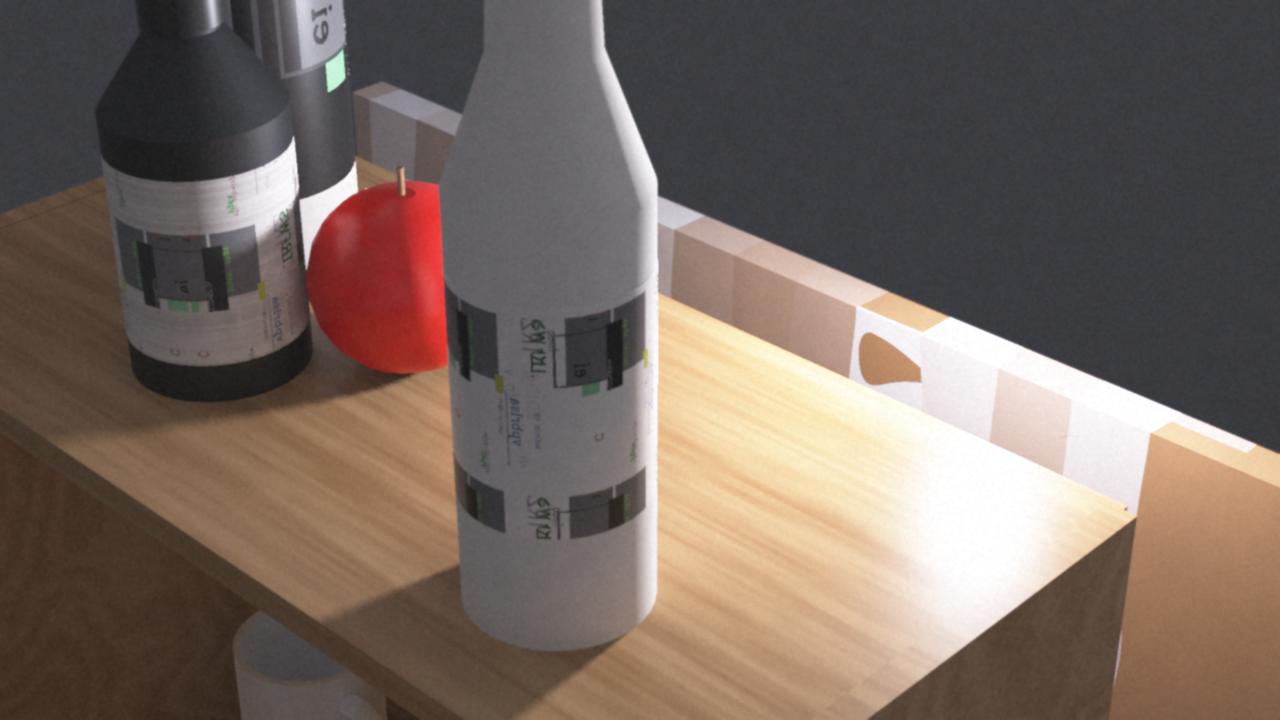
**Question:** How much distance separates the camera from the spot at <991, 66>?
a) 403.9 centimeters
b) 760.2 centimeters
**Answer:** a

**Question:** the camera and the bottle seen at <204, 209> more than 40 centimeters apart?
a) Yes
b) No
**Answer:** a

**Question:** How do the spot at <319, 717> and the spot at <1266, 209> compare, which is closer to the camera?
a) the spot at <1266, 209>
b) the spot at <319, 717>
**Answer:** b

